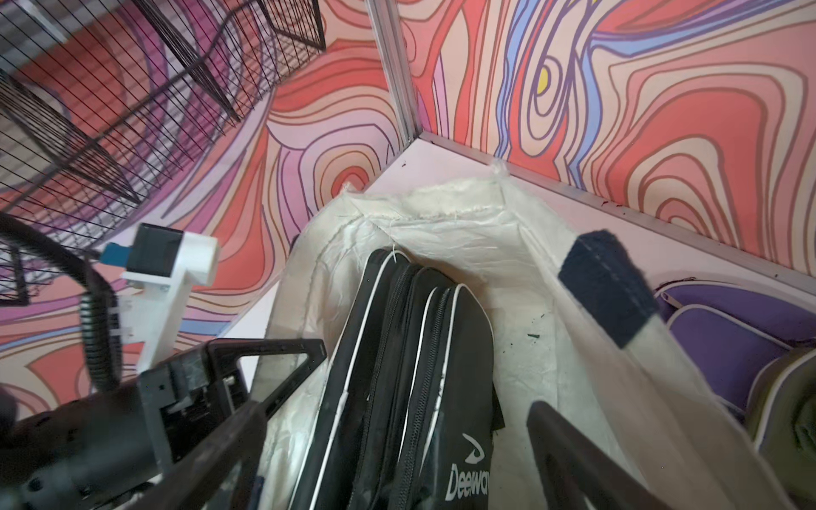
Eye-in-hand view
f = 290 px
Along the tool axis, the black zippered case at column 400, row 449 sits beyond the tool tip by 6 centimeters.
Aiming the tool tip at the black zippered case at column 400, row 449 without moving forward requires 0 centimeters to the right and 11 centimeters down.
